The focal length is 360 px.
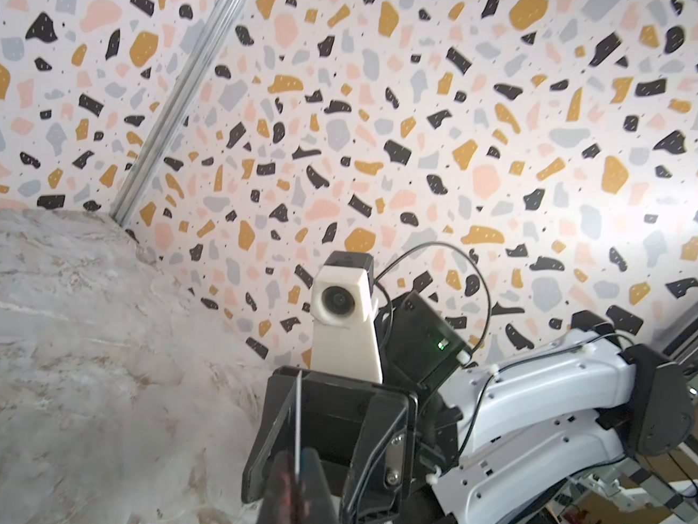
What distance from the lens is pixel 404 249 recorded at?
2.515 ft

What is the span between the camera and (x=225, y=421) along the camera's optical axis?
0.508 metres

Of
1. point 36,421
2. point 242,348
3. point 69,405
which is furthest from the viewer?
point 242,348

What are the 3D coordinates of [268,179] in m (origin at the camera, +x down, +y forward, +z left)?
(-0.166, 0.769, 0.179)

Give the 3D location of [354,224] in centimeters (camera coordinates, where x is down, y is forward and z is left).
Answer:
(-7.2, 76.8, -0.6)

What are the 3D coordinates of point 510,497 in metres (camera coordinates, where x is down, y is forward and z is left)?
(0.242, 0.424, -0.174)

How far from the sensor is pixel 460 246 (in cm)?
75.8

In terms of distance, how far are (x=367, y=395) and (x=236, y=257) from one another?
0.625 metres

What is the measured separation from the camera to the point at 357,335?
246mm

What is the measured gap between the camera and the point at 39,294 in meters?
0.435

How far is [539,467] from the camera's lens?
1.378 feet

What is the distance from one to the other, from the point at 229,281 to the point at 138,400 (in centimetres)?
39.0

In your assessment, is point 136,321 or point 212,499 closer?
point 212,499

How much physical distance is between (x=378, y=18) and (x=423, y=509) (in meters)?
0.770

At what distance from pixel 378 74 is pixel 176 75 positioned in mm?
414

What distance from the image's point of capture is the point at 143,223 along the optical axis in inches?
31.49

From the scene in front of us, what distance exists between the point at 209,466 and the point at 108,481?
0.415ft

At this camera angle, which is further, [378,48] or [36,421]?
[378,48]

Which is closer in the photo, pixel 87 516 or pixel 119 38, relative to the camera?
pixel 87 516

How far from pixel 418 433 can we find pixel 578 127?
2.097 feet

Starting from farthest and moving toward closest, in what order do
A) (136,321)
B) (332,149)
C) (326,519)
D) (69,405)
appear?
(332,149)
(136,321)
(69,405)
(326,519)

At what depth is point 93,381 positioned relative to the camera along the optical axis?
1.302 feet

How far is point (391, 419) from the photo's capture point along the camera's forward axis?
0.697ft
